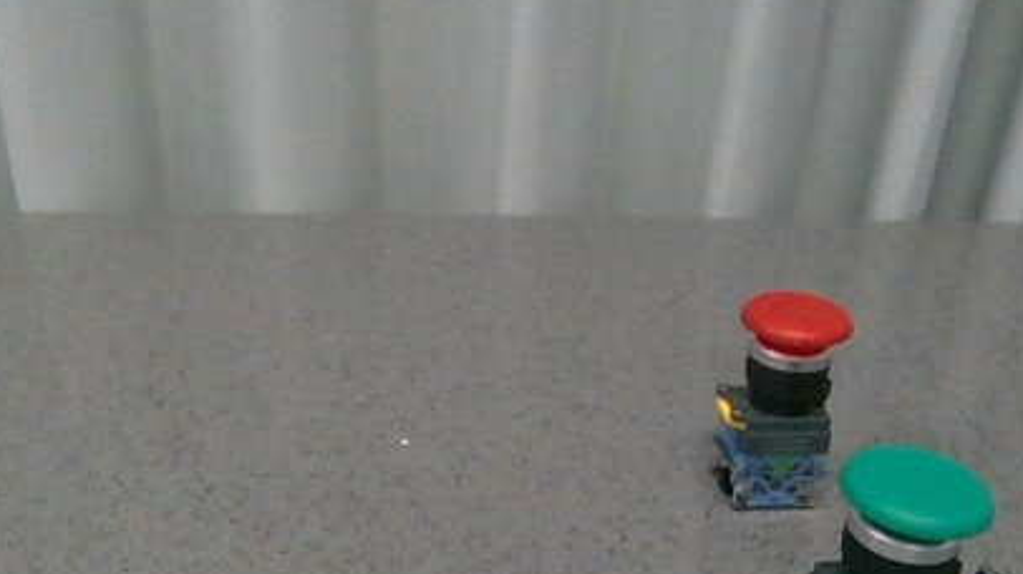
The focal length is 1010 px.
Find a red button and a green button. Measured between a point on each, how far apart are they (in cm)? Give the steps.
Red button: at (797, 326), depth ≈ 34.6 cm
Green button: at (915, 492), depth ≈ 26.0 cm
Offset across the image ≈ 5.0 cm
Depth offset = 34.6 - 26.0 = 8.6 cm
Distance = √(offset across the image² + depth offset²) = √(5.0² + 8.6²) = 9.9 cm
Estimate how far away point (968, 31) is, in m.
0.614
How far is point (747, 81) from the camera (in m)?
0.624
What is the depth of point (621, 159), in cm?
66.6
